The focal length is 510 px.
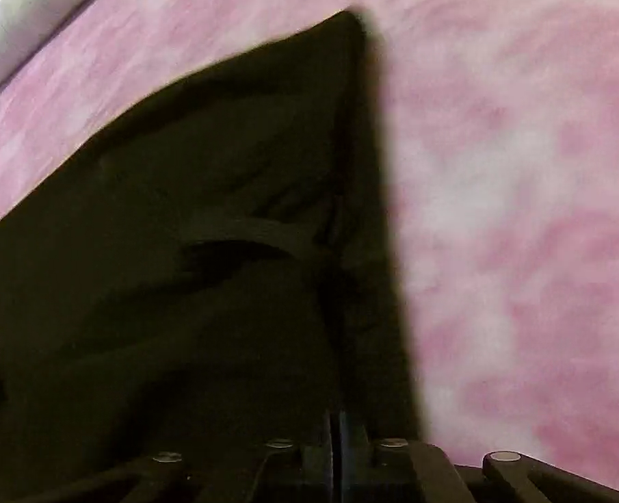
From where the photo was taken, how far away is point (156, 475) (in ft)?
0.26

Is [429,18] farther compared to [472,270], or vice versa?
[429,18]

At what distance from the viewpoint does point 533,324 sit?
15.6 centimetres

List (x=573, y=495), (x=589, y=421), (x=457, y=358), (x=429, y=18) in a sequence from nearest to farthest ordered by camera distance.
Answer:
1. (x=573, y=495)
2. (x=589, y=421)
3. (x=457, y=358)
4. (x=429, y=18)

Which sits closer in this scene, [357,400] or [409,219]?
[357,400]

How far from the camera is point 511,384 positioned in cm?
15.2

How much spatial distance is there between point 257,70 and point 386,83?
6.9 centimetres

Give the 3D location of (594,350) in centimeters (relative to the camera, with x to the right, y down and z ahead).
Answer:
(8.9, 3.0, 14.1)

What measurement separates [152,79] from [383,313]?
31.6cm

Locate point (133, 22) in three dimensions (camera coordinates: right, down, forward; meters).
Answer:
(-0.185, -0.242, 0.477)

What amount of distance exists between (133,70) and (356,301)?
35.5 cm

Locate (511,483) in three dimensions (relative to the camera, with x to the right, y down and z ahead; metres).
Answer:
(0.034, 0.039, 0.075)

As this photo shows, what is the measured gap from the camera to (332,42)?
0.26m

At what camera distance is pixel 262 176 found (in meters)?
0.23

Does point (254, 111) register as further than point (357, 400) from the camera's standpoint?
Yes

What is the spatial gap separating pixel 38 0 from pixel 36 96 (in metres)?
0.16

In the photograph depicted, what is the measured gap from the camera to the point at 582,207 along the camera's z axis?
0.16m

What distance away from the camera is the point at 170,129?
0.29 m

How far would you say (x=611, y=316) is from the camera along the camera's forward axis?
141 millimetres

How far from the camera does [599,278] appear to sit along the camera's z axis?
0.15 meters

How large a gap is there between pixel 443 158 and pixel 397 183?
23 millimetres

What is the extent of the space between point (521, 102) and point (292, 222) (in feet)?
0.36

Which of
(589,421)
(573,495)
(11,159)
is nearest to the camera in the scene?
(573,495)
